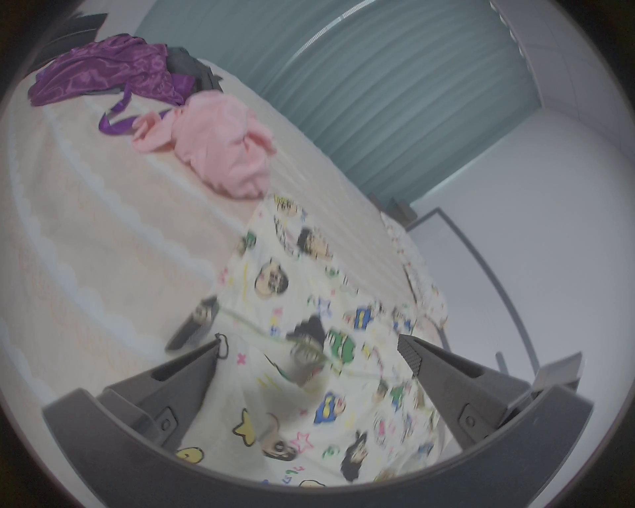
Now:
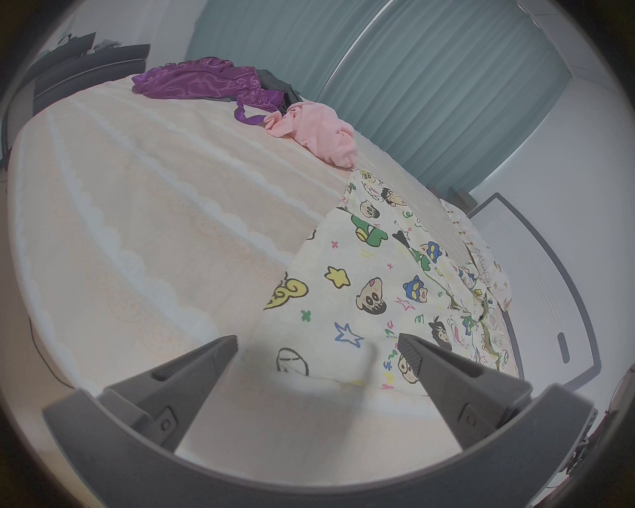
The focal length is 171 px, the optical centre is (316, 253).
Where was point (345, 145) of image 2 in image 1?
[247, 165]
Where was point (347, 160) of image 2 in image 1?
[250, 187]
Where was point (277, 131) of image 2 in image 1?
[149, 142]
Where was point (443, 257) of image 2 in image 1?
[374, 320]
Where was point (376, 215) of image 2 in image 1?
[282, 288]
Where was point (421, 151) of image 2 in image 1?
[367, 159]
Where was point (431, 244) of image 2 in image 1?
[359, 311]
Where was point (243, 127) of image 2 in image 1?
[98, 141]
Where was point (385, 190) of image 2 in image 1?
[304, 232]
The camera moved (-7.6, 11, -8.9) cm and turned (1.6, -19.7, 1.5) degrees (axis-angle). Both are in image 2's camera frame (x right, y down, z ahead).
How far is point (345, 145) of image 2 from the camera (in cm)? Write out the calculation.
Same point in image 1: (247, 165)
Lens distortion: too large to triangulate
Depth by eye ≈ 29.9 cm
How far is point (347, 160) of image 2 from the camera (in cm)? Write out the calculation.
Same point in image 1: (250, 187)
Lens distortion: too large to triangulate
Depth by eye ≈ 32.2 cm
